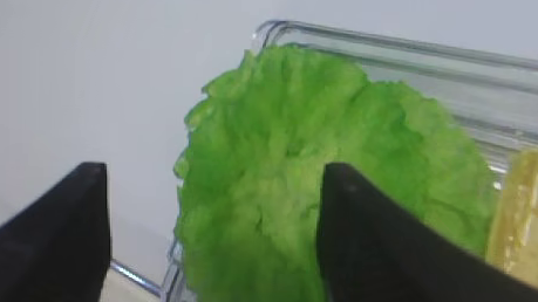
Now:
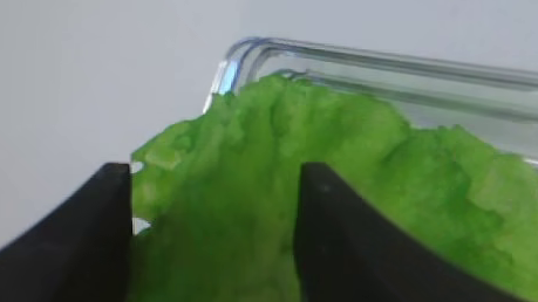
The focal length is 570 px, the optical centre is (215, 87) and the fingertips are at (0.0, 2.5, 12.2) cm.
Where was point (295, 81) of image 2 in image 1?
[299, 48]
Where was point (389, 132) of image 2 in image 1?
[354, 81]
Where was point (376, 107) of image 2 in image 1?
[345, 65]
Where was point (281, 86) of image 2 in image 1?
[289, 49]
